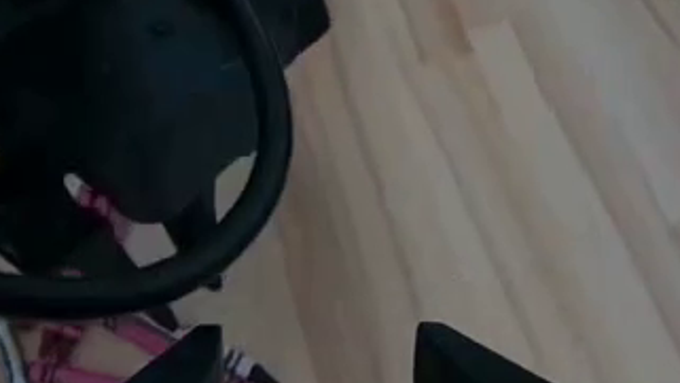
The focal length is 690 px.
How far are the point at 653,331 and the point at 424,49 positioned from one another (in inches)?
6.55

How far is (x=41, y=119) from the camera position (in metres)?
0.177

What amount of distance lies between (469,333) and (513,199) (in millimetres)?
66

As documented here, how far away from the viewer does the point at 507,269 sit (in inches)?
12.00

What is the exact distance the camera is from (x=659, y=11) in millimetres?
369

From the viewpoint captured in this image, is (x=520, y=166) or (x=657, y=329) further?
(x=520, y=166)

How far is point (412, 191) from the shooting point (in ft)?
1.053

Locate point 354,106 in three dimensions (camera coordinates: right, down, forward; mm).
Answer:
(6, -41, 341)

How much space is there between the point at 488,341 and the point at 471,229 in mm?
51

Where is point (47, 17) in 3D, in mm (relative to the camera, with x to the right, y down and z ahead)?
(-74, -44, 168)

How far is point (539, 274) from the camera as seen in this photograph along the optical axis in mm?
304

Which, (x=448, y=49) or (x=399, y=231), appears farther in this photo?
(x=448, y=49)

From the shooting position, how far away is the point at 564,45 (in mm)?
359

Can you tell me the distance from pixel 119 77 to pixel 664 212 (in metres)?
0.254

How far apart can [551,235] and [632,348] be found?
0.056 m

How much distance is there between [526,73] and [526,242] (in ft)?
0.295

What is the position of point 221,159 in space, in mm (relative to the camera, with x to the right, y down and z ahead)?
(-30, -8, 174)

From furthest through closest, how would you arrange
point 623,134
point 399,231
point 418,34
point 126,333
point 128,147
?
point 418,34
point 623,134
point 399,231
point 126,333
point 128,147

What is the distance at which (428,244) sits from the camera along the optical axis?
12.17 inches

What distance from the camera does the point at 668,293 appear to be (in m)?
0.302

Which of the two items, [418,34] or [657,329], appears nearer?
[657,329]

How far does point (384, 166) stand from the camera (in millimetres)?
327

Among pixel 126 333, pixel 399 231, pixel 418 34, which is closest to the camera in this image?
pixel 126 333
